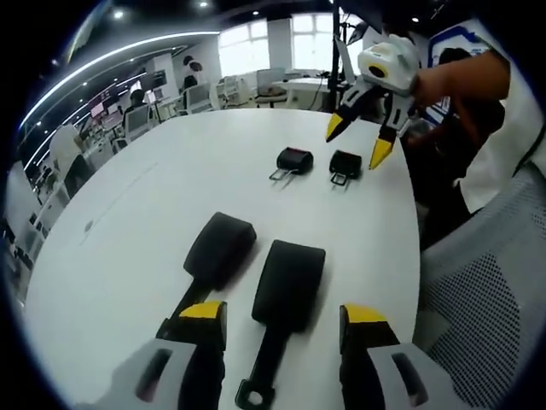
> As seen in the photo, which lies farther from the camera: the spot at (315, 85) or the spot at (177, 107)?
the spot at (177, 107)
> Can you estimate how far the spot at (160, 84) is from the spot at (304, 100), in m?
3.13 m
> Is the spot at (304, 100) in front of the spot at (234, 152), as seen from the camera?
no
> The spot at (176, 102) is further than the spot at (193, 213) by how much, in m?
2.15 m
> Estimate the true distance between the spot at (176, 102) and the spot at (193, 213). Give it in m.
3.49 m
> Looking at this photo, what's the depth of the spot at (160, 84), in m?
2.41 m
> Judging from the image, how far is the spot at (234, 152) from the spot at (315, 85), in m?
1.77 m
